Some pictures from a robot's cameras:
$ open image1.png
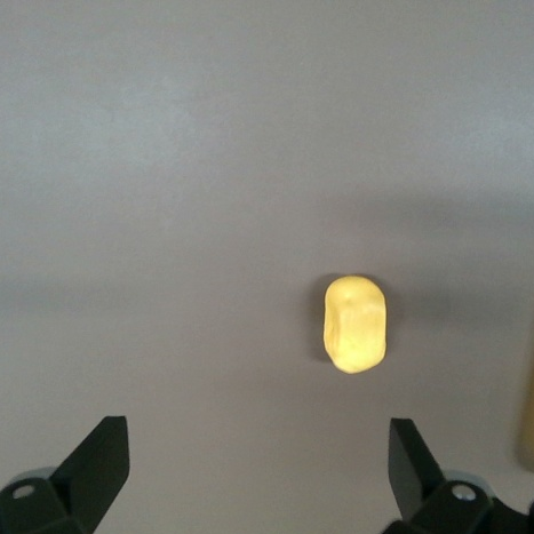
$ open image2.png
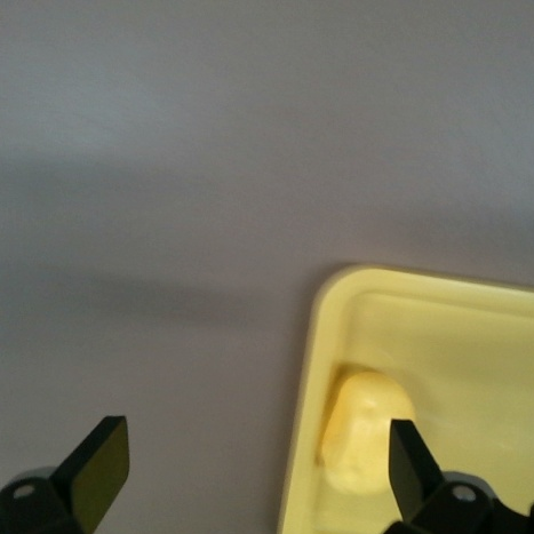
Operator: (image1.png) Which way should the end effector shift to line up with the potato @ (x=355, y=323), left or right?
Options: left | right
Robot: right
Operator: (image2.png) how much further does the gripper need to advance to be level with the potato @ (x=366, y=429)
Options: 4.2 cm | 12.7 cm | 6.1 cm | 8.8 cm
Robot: 12.7 cm
